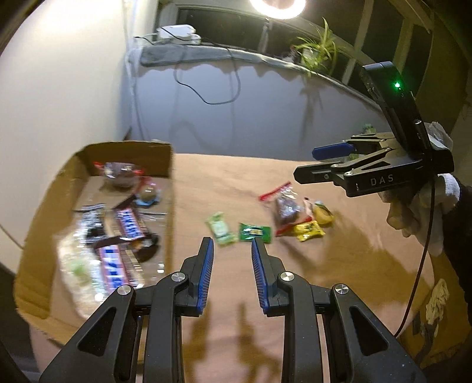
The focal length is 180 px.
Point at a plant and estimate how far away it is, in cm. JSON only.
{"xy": [318, 53], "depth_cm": 48.8}
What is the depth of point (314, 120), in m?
0.74
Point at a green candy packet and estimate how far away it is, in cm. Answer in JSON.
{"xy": [248, 232], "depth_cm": 23.0}
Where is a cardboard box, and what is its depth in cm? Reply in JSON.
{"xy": [151, 156], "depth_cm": 24.3}
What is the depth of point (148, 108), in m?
0.58
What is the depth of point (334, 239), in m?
0.25
